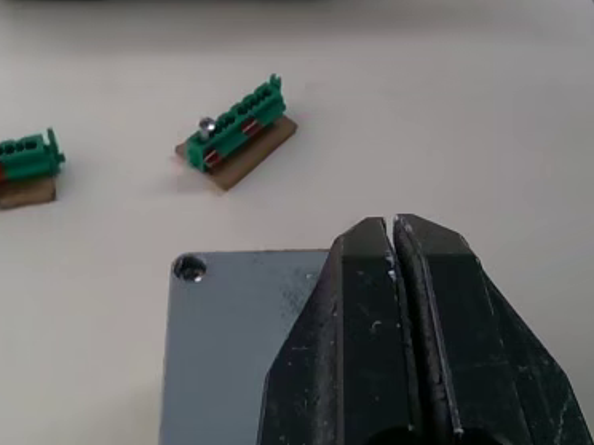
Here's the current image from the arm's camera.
Depth-wise, of the lid at 211,397 and the surface at 270,63, the nearer is the lid at 211,397.
The image puts the surface at 524,354 at a depth of 2.6 inches.
Of the two, the surface at 420,396 and the surface at 406,90, the farther is the surface at 406,90.
Straight-line distance, the surface at 19,3 to the lid at 211,397: 9.7 inches.
